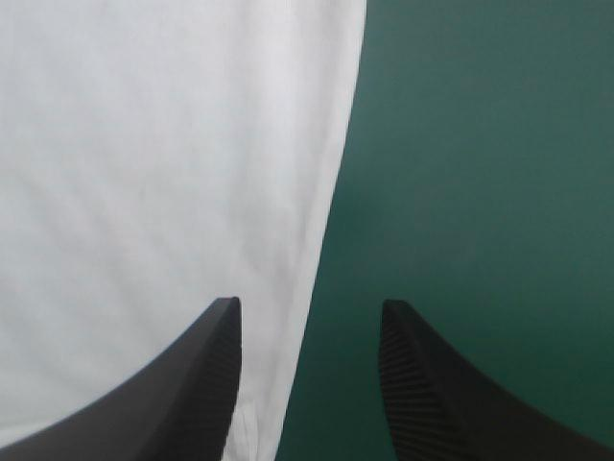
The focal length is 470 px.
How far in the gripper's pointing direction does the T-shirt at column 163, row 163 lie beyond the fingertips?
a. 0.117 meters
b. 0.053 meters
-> a
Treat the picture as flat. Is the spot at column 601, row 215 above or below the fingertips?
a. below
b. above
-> b
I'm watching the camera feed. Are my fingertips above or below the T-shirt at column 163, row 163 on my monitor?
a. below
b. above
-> a
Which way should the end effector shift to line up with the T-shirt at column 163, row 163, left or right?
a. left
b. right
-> a
